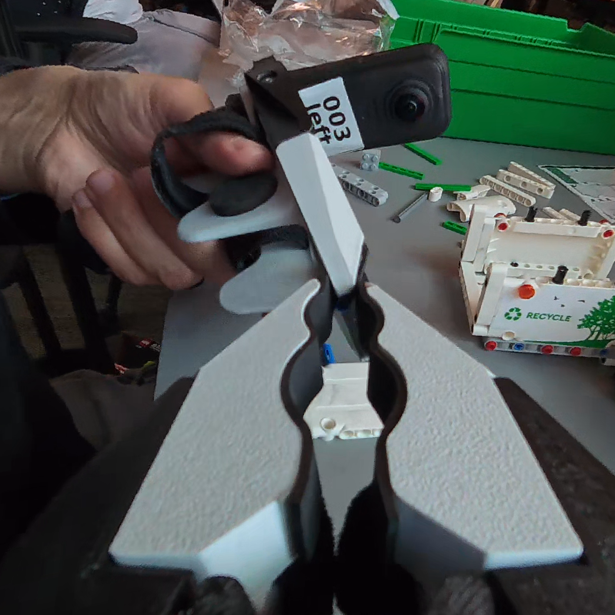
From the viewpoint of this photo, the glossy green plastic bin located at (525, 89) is 19 in away.
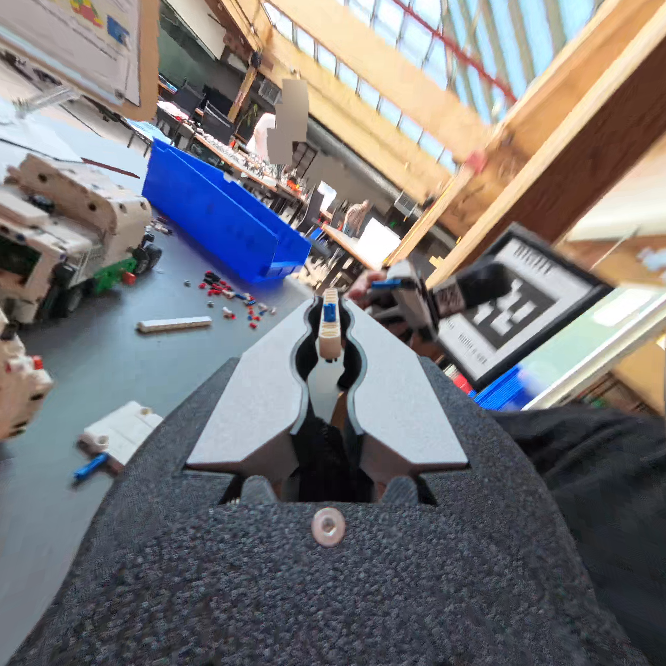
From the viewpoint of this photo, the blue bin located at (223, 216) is 19 in away.
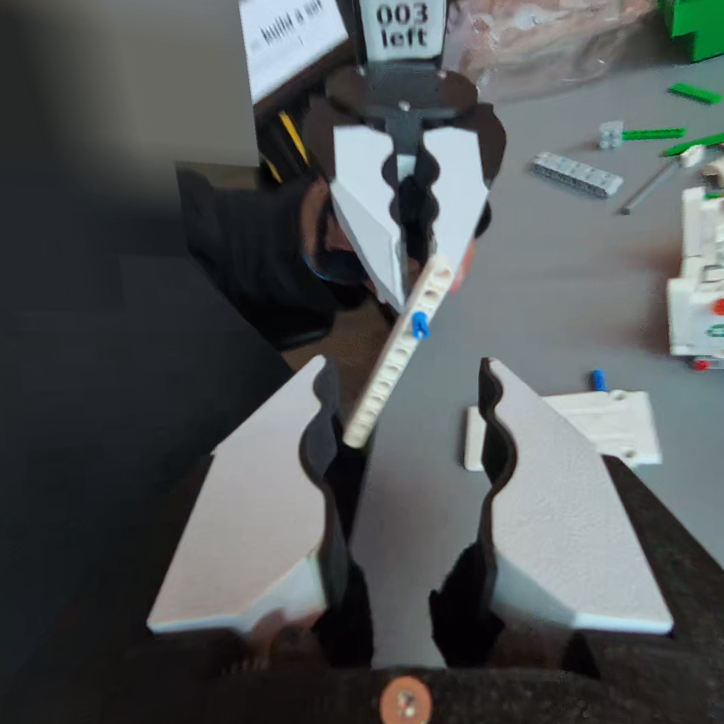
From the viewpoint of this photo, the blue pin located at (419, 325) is 5 in away.
